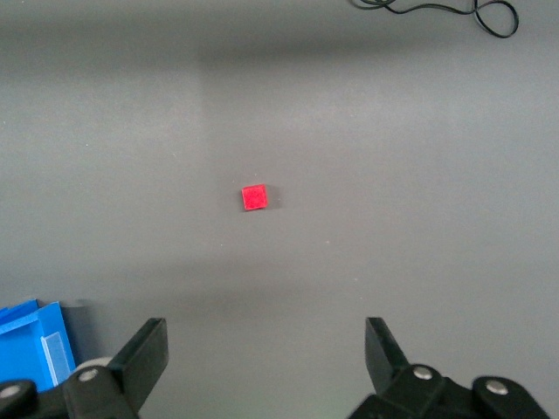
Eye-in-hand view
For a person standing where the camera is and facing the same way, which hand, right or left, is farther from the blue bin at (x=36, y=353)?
right
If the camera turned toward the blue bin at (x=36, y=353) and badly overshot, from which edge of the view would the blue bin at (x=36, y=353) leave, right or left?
right
